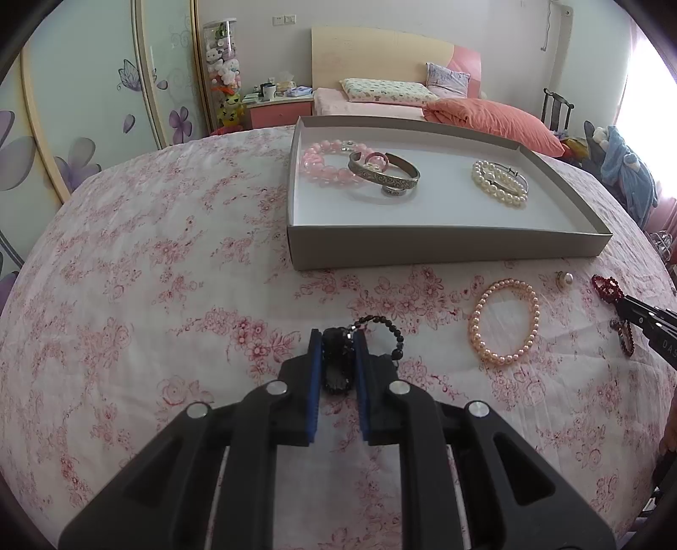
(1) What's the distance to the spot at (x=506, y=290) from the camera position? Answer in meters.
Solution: 0.153 m or so.
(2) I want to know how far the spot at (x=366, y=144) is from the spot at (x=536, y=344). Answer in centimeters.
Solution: I get 26.2 cm.
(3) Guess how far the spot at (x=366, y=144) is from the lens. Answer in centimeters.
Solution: It's roughly 27.3 cm from the lens.
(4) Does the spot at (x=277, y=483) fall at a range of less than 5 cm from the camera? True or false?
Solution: false
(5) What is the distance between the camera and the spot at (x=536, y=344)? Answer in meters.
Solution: I'd say 0.127 m.
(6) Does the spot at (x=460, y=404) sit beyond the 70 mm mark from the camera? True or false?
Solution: true
